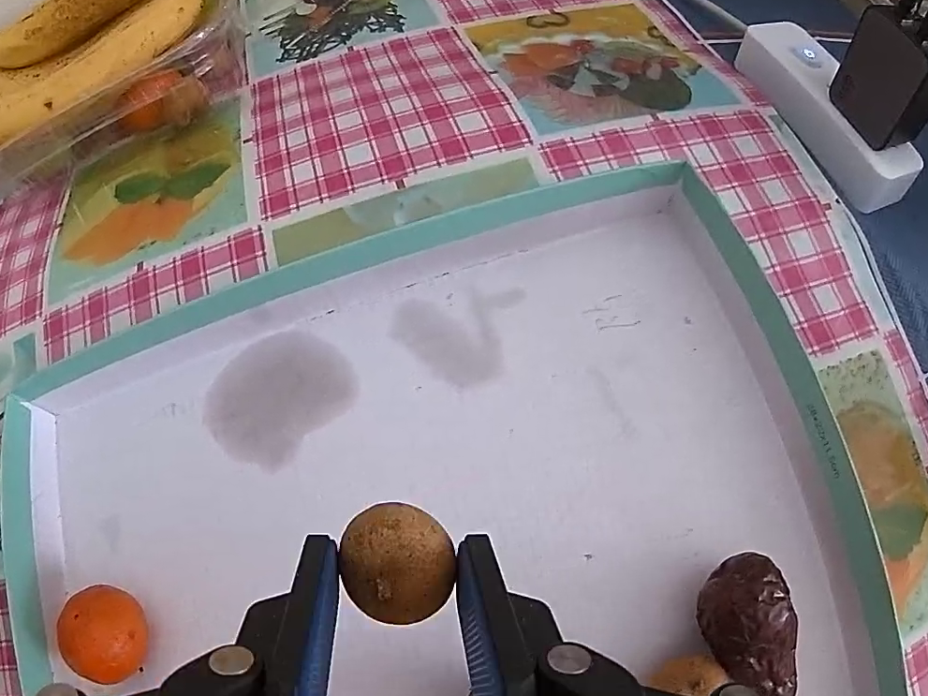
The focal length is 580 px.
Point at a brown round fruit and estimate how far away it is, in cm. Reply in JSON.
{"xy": [395, 549], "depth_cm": 11.1}
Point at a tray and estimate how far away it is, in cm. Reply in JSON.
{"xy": [578, 372], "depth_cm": 19.6}
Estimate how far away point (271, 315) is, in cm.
21.7
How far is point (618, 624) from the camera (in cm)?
16.7
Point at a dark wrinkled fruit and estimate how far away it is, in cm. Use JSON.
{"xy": [744, 613], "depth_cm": 13.2}
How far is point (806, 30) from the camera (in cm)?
24.7
